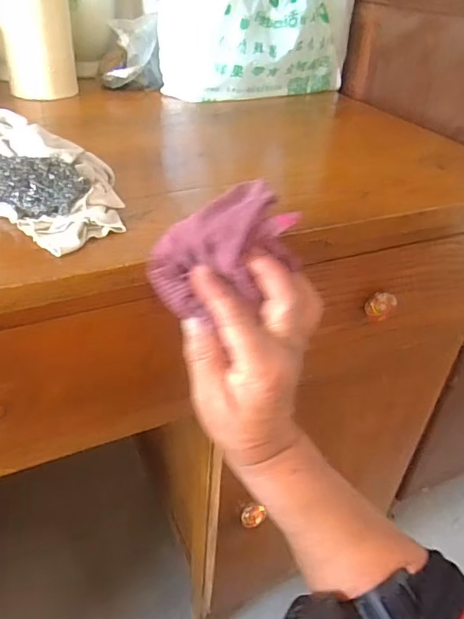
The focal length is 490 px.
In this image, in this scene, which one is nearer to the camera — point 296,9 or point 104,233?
point 104,233

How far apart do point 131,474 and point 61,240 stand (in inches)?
31.05

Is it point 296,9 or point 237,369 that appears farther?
point 296,9

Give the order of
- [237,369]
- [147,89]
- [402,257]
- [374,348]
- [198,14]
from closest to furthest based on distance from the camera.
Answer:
1. [237,369]
2. [402,257]
3. [374,348]
4. [198,14]
5. [147,89]

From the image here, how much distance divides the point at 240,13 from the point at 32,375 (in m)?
0.515

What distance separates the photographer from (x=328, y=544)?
34.1 centimetres

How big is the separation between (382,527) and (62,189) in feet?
1.090

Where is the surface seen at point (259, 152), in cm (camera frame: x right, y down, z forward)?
(4.0, -23.7, 73.1)

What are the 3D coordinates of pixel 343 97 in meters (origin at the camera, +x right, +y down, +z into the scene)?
(0.177, -0.338, 0.777)

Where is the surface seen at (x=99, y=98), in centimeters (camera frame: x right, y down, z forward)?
(-19.6, -31.3, 70.8)

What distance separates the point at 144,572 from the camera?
3.207ft

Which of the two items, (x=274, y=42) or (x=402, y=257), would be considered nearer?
(x=402, y=257)

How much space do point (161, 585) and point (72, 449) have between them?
2.210 ft

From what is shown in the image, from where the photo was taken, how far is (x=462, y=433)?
3.050 feet

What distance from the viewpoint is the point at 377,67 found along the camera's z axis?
71.4 cm

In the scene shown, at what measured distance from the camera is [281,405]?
0.341 meters

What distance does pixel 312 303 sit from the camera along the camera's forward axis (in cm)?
34.5

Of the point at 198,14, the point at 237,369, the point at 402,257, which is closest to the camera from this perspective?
the point at 237,369

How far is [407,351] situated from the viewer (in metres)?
0.600

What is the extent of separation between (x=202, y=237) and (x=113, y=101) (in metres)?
0.504

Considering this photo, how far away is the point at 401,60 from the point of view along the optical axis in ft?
2.236

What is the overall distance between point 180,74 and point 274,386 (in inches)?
21.10

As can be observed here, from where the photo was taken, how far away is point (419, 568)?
34.4cm
